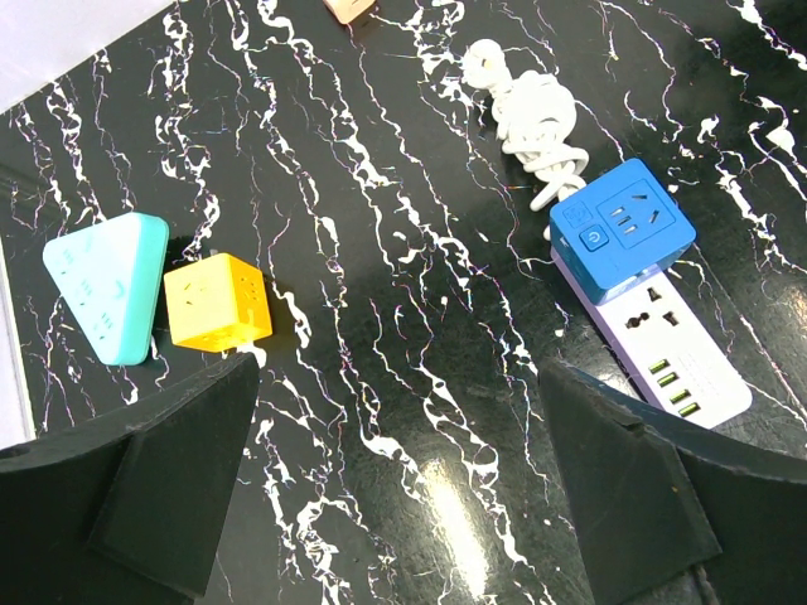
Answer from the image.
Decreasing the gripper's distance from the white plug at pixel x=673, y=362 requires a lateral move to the right.
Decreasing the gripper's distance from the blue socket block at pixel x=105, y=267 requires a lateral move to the left.
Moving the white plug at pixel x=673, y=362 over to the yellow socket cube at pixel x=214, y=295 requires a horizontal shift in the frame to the left.
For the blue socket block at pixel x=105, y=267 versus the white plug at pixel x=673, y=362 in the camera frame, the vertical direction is up.
